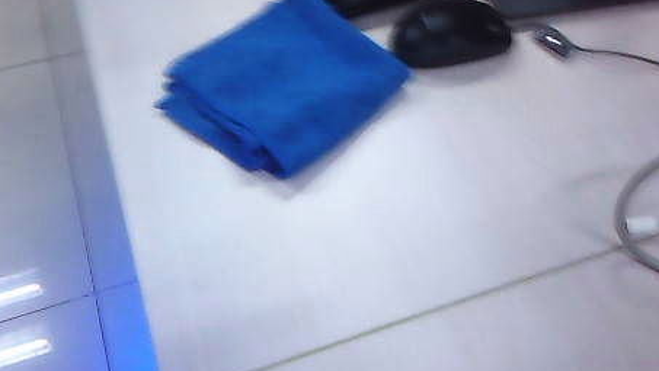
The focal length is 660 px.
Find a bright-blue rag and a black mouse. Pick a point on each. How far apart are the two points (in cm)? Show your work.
Bright-blue rag: pixel (280, 89), depth ≈ 55.0 cm
Black mouse: pixel (445, 31), depth ≈ 56.9 cm
Offset in the image plane ≈ 15.1 cm
Depth offset = 56.9 - 55.0 = 1.9 cm
Straight-line distance = sqrt(offset in the image plane^2 + depth offset^2) = sqrt(15.1^2 + 1.9^2) = 15.2 cm
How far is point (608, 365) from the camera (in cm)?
44.9
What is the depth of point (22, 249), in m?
1.36
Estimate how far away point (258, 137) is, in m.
0.51
